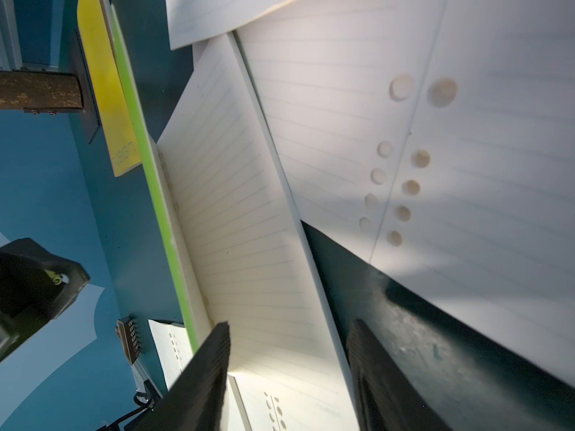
In 3D, how far are the fingertips from the lined page at pixel [245, 242]? Reply in plain English. The lined page at pixel [245, 242] lies roughly 7 cm from the fingertips.
